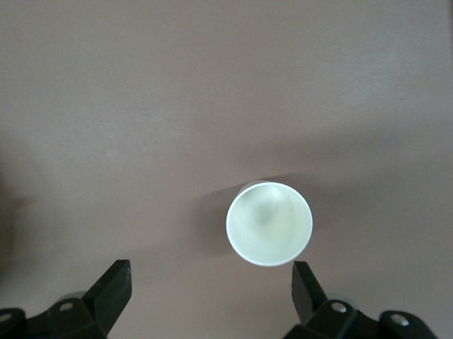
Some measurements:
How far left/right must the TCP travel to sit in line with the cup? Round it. 2 in to the right
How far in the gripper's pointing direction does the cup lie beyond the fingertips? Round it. 6 in
